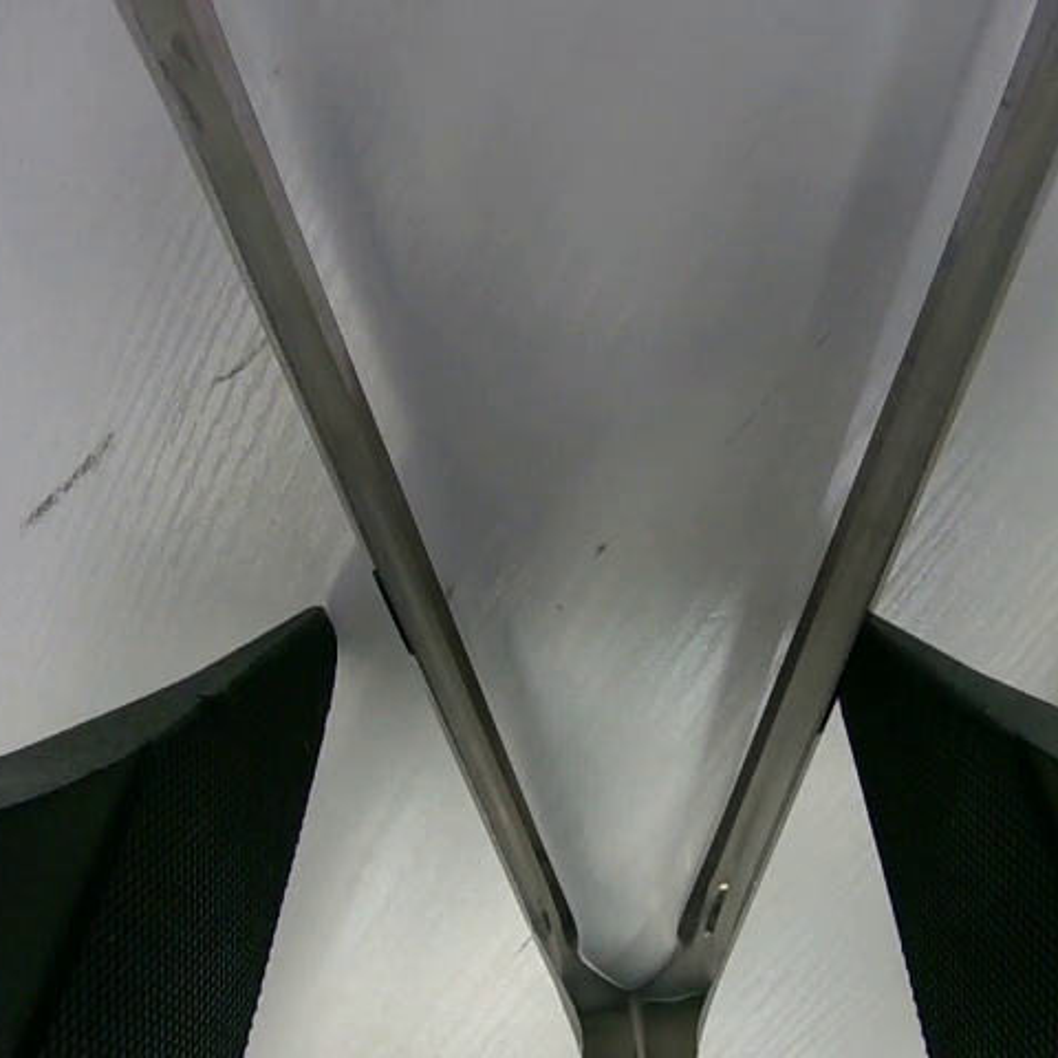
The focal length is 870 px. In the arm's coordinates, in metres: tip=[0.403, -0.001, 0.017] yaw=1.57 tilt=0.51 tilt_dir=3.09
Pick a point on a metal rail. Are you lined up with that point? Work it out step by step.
Metal rail: pixel (618, 1023)
Spot straight below the gripper: (584, 631)
Gap right in the image ≈ 0.007 m
Gap up in the image ≈ -0.098 m
Image right, in the arm's axes = (cos(yaw), sin(yaw)) = (cos(1.57), sin(1.57)) = (0.001, 1.000)
Image up, in the arm's axes = (-sin(yaw), cos(yaw)) = (-1.000, 0.001)
Move = gap right × image right + gap up × image up = 0.007 × (0.001, 1.000) + (-0.098) × (-1.000, 0.001) = (0.098, 0.007) m
Goal = tip + move = (0.403, -0.001) + (0.098, 0.007) = (0.501, 0.006) m
Length of the move = √(0.098² + 0.007²) = 0.098 m
Lined up (within 0.02 m)? 0.098 ≥ 0.02, so no
